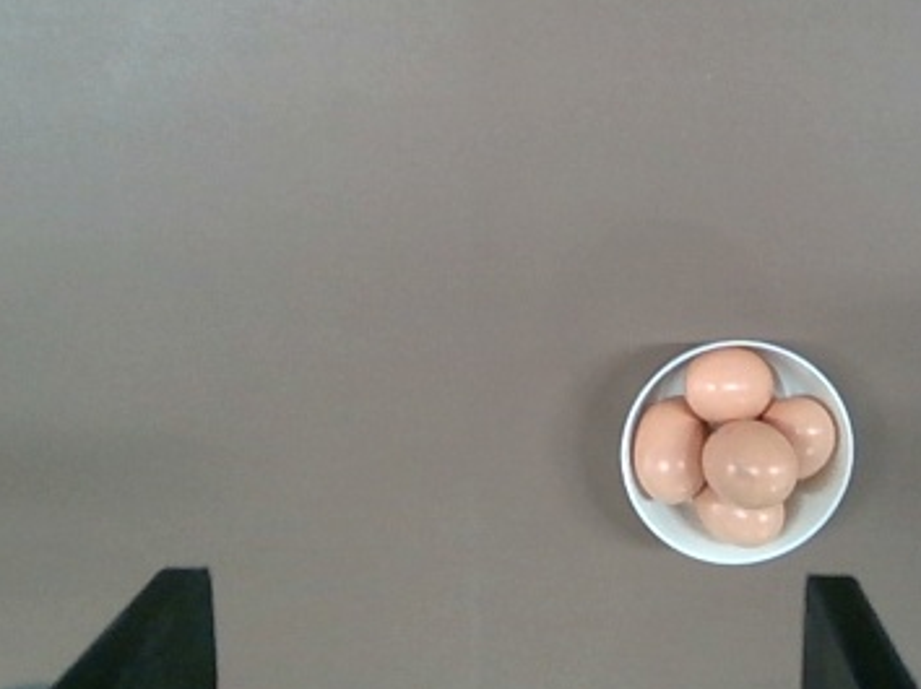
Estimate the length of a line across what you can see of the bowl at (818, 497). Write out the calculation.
Real span ≈ 12.0 cm
Opposite edges: (620, 453), (854, 453)
Span in the image = 854 - 620 = 234 px
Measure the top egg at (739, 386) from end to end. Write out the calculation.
Real span ≈ 4.6 cm
Opposite edges: (685, 386), (774, 386)
Span in the image = 774 - 685 = 89 px
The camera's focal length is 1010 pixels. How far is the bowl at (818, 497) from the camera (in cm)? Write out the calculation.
Depth = focal length × real span / span in the image = 1010 × 12.0 / 234 = 51.8 cm
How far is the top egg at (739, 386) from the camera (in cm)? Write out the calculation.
Depth = focal length × real span / span in the image = 1010 × 4.6 / 89 = 52.2 cm
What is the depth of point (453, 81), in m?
0.53
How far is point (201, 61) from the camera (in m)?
0.53
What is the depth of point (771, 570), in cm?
57.0
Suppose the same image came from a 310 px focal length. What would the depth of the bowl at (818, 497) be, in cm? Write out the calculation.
Depth = focal length × real span / span in the image = 310 × 12.0 / 234 = 15.9 cm
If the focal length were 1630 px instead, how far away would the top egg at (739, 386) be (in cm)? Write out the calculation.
Depth = focal length × real span / span in the image = 1630 × 4.6 / 89 = 84.2 cm
